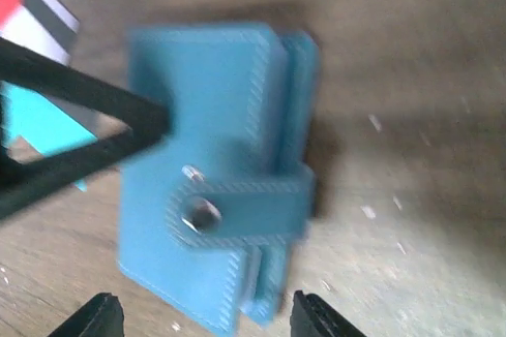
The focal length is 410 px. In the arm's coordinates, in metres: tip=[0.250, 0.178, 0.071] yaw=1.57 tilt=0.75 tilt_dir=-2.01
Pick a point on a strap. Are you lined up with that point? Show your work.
Strap: pixel (261, 210)
Going straight down, the gripper lands at: (316, 253)
Offset right in the picture ≈ -0.006 m
Offset up in the picture ≈ 0.020 m
Picture right, in the arm's axes = (cos(yaw), sin(yaw)) = (cos(1.57), sin(1.57)) = (0.001, 1.000)
Picture up, in the arm's axes = (-sin(yaw), cos(yaw)) = (-1.000, 0.001)
Move = offset right * picture right + offset up * picture up = -0.006 * (0.001, 1.000) + 0.020 * (-1.000, 0.001) = (-0.020, -0.006) m
Goal = tip + move = (0.250, 0.178) + (-0.020, -0.006) = (0.230, 0.172) m
Distance to move = sqrt((-0.020)^2 + (-0.006)^2) = 0.021 m
Lined up (within 0.02 m)? 0.021 >= 0.02, so no
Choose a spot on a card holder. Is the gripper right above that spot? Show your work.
Card holder: pixel (215, 205)
Going straight down, the gripper lands at: (316, 253)
Offset right in the picture ≈ -0.014 m
Offset up in the picture ≈ 0.022 m
Picture right, in the arm's axes = (cos(yaw), sin(yaw)) = (cos(1.57), sin(1.57)) = (0.001, 1.000)
Picture up, in the arm's axes = (-sin(yaw), cos(yaw)) = (-1.000, 0.001)
Move = offset right * picture right + offset up * picture up = -0.014 * (0.001, 1.000) + 0.022 * (-1.000, 0.001) = (-0.022, -0.014) m
Goal = tip + move = (0.250, 0.178) + (-0.022, -0.014) = (0.228, 0.164) m
Distance to move = sqrt((-0.022)^2 + (-0.014)^2) = 0.026 m
Lined up (within 0.02 m)? 0.026 >= 0.02, so no
